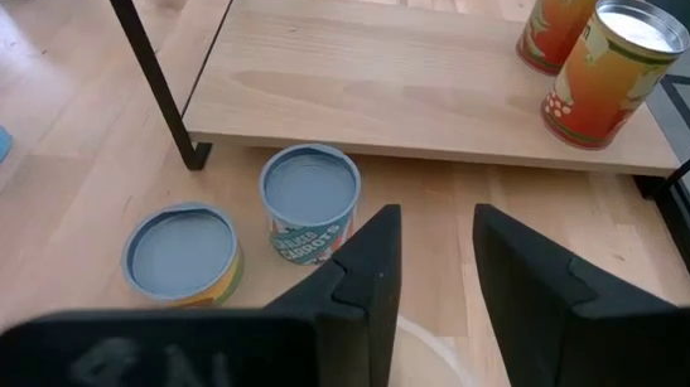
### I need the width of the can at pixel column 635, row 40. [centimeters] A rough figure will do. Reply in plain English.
For the can at pixel column 635, row 40, the width is 7 centimeters.

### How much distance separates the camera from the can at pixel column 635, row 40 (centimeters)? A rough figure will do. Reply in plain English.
Looking through the camera, the can at pixel column 635, row 40 is about 27 centimeters away.

